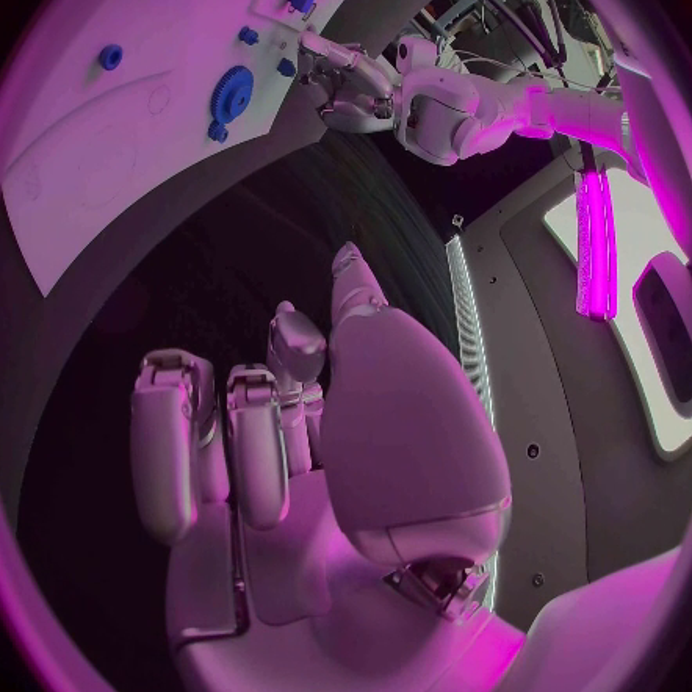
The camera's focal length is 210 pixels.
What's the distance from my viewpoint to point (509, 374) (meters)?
About 1.36 meters.
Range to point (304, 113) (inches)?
About 15 inches.
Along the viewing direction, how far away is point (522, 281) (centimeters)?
About 155 centimeters.
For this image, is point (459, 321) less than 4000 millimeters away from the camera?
Yep.
